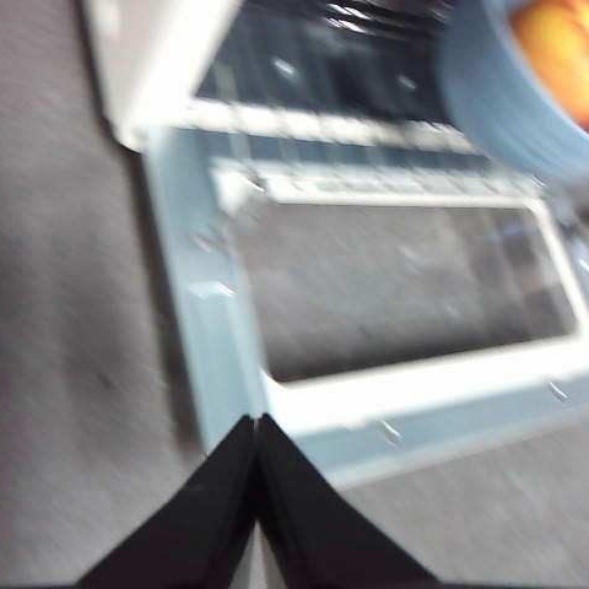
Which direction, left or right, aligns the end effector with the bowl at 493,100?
right

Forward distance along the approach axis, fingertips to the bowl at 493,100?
Close to 19.7 centimetres.

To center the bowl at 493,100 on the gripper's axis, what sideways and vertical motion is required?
You'd move 11.9 centimetres right and 6.5 centimetres up.

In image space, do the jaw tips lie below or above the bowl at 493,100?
In the image, the jaw tips are below the bowl at 493,100.

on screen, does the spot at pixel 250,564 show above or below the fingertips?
The spot at pixel 250,564 appears below the fingertips in the picture.

